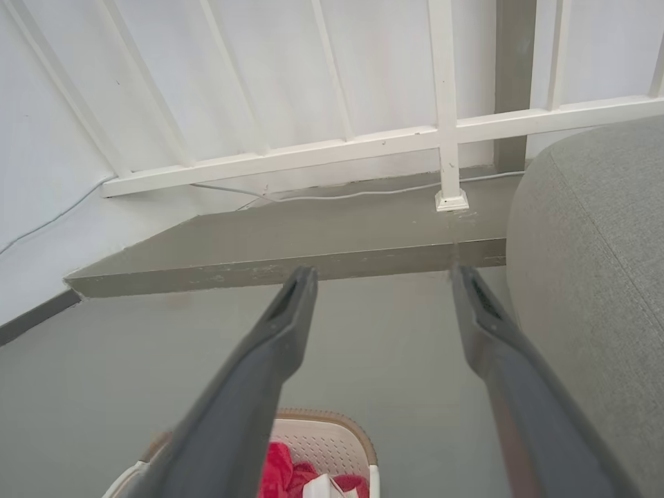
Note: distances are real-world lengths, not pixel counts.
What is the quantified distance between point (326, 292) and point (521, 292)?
1.359 feet

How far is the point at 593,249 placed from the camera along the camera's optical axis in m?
0.245

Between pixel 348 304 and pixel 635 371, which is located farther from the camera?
pixel 348 304

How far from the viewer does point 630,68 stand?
646mm

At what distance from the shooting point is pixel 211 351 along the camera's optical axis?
690 millimetres

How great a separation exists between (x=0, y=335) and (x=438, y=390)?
1.078 m

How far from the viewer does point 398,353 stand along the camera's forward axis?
1.844 ft

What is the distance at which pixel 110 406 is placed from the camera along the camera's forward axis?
0.651 m

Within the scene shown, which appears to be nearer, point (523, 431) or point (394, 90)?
point (523, 431)

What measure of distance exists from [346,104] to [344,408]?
1.812 feet

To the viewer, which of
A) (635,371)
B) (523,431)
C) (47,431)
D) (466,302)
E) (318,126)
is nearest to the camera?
(523,431)

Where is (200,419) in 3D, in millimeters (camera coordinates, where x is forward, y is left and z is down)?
(63, 23, 31)

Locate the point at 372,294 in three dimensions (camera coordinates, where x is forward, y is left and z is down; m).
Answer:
(0.685, -0.084, 0.095)

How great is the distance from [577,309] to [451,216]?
486mm

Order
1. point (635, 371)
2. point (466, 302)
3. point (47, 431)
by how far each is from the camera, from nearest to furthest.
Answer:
point (466, 302)
point (635, 371)
point (47, 431)

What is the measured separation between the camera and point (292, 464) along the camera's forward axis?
42.3 centimetres

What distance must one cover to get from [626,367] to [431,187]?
683mm

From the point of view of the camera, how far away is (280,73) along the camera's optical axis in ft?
2.864

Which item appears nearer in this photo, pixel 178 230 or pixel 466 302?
pixel 466 302

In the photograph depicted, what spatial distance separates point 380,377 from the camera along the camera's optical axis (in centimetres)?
54.0

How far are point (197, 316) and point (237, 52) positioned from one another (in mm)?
647

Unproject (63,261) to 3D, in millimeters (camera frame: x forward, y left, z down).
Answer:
(915, 677, 31)

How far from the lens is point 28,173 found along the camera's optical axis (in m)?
0.803
